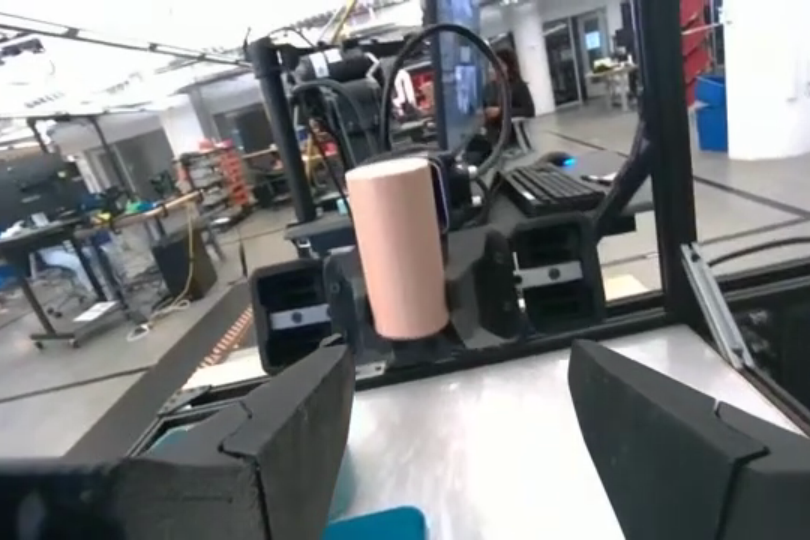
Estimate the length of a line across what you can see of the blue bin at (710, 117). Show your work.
Real span ≈ 37.0 cm
Edges: (711, 107), (711, 150)
Span in pixels = 150 − 107 = 43 px
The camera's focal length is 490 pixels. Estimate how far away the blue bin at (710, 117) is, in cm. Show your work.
Distance from the camera = focal length × real span / span in pixels = 490 × 37.0 / 43 = 421.6 cm
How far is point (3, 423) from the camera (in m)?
2.927
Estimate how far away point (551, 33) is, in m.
5.158
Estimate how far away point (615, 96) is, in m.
5.312
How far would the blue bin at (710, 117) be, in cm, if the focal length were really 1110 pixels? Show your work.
Distance from the camera = focal length × real span / span in pixels = 1110 × 37.0 / 43 = 955.1 cm
